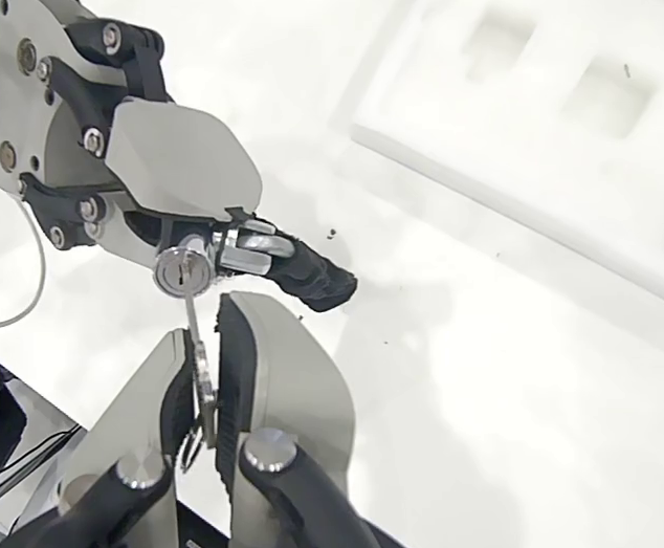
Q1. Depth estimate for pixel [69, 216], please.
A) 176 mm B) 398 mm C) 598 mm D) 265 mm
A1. A)

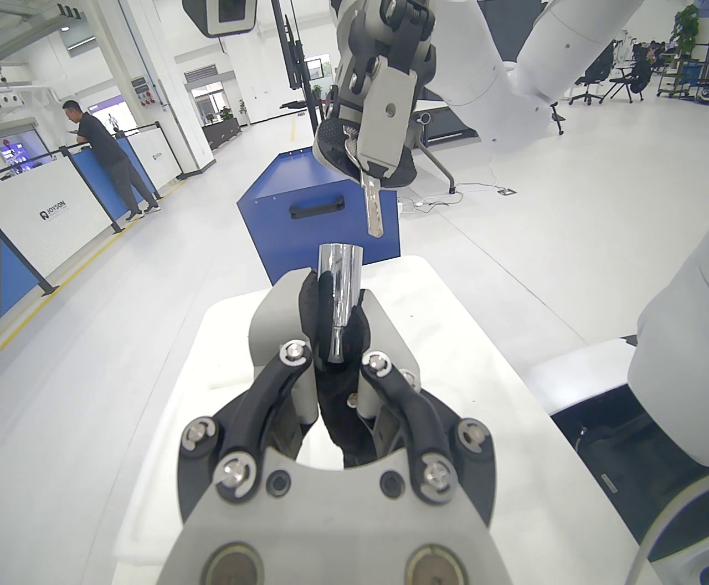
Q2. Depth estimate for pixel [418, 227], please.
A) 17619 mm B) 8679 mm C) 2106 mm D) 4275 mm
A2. C)

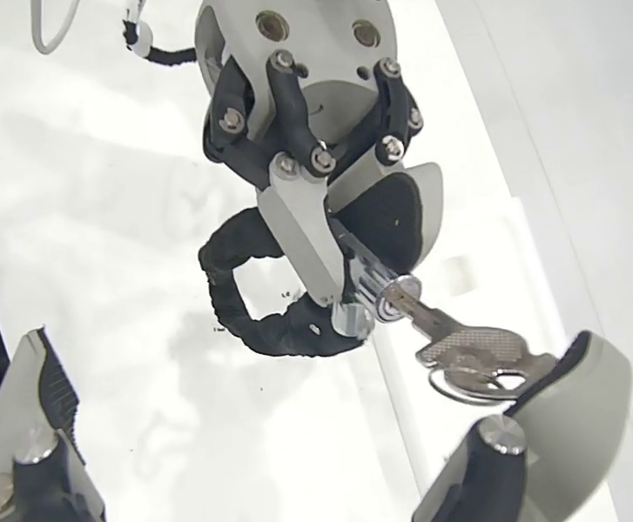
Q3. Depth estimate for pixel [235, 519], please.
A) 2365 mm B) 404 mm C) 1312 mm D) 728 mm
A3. B)

